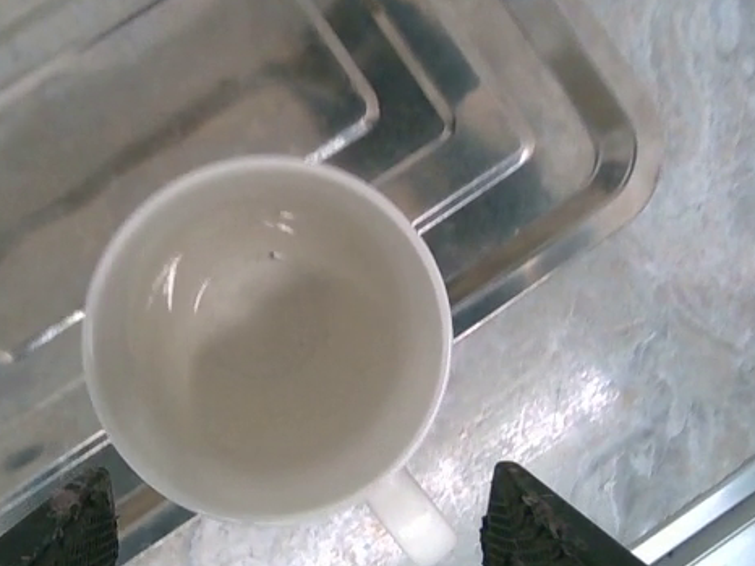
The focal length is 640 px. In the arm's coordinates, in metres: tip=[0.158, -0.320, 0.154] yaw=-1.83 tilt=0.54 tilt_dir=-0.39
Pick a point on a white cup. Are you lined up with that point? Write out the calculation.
White cup: at (266, 334)
Spot straight below the gripper: (268, 392)
Gap right in the image ≈ -0.001 m
Gap up in the image ≈ 0.022 m
Image right, in the arm's axes = (cos(yaw), sin(yaw)) = (cos(-1.83), sin(-1.83)) = (-0.256, -0.967)
Image up, in the arm's axes = (-sin(yaw), cos(yaw)) = (0.967, -0.256)
Move = gap right × image right + gap up × image up = -0.001 × (-0.256, -0.967) + 0.022 × (0.967, -0.256) = (0.022, -0.005) m
Target = tip + move = (0.158, -0.320) + (0.022, -0.005) = (0.180, -0.325) m
Distance to move = √(0.022² + (-0.005)²) = 0.023 m
Lined up (within 0.02 m)? 0.023 ≥ 0.02, so no
